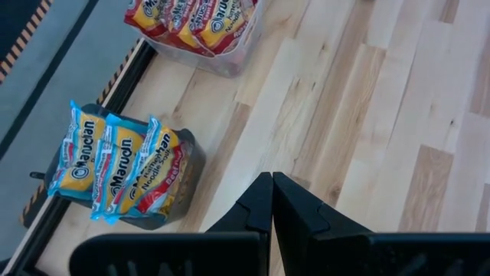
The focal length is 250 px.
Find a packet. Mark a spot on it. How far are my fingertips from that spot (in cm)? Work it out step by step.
Where the fingertips would meet: at (270, 183), depth ≈ 11.0 cm
Packet: at (72, 181), depth ≈ 33.0 cm
Forward = object depth − fingertip depth = 33.0 − 11.0 = 22.0 cm
Right of the fingertips ≈ -24.5 cm
Down from the fingertips ≈ 3.6 cm
Distance = √(forward² + right² + down²) = √(22.0² + (-24.5)² + 3.6²) = 33.1 cm
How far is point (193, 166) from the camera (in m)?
0.365
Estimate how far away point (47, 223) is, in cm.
39.9
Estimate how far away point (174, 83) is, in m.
0.461
